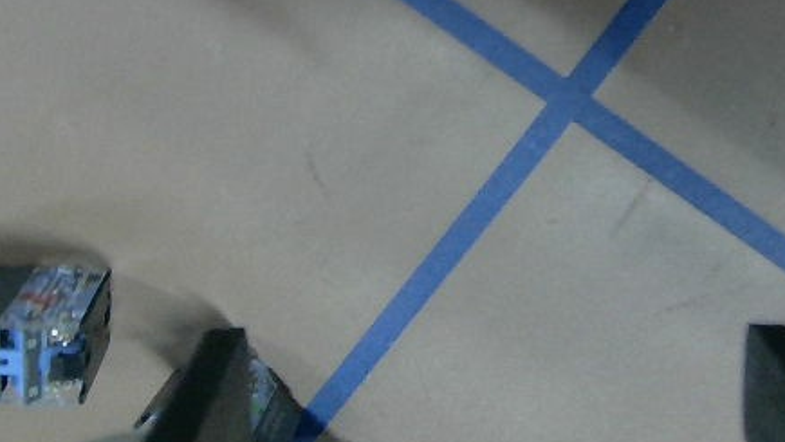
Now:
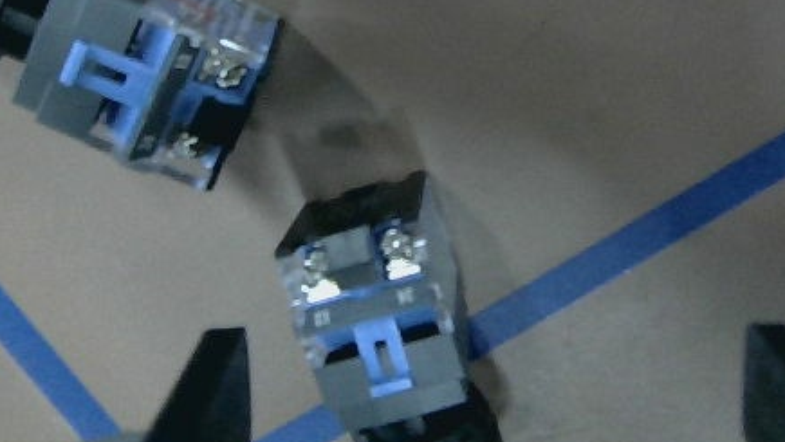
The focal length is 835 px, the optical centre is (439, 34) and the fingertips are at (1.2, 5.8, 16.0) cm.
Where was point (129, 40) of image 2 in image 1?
out of view
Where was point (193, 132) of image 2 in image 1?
[55, 378]
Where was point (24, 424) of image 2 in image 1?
out of view
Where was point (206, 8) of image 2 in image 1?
[47, 296]
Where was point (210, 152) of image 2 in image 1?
[75, 382]
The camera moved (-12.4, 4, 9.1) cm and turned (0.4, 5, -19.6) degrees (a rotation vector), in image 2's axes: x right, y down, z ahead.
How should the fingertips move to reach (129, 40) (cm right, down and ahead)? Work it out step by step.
Same point in image 1: out of view, so can't triangulate
Depth ≈ 14.9 cm
Right of the camera = (x - centre x) × depth / focal length = (129 - 439) × 14.9 / 835 = -5.5 cm
Down from the camera = (y - centre y) × depth / focal length = (40 - 34) × 14.9 / 835 = 0.1 cm
From the fingertips = (right, down, depth) - fingertips = (-5.5, 0.1, 14.9) - (1.2, 5.8, 16.0) = (-6.7, -5.7, -1.1) cm
Between the fingers? no
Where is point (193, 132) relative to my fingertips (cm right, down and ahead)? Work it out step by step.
Same point in image 1: (55, 378)
Lens distortion: small
With the camera's turn undone = (55, 378) rotated by (-0.4, -5, 19.6) degrees = (-139, 233)
Parallax in x = -139 - 193 = -332 px
Pixels from centre = -139 - 439 = -578 px
Depth = (focal length × move right - pixels from centre × move ahead) / parallax = (835 × (-12.4) - (-578) × 9.1) / (-332) = (-10354 - (-5259.8)) / (-332) = -5094.2 / (-332) = 15.3 cm
Right of the camera = (x - centre x) × depth / focal length = (193 - 439) × 15.3 / 835 = -4.5 cm
Down from the camera = (y - centre y) × depth / focal length = (132 - 34) × 15.3 / 835 = 1.8 cm
From the fingertips = (right, down, depth) - fingertips = (-4.5, 1.8, 15.3) - (1.2, 5.8, 16.0) = (-5.7, -4.0, -0.7) cm
Between the fingers? no
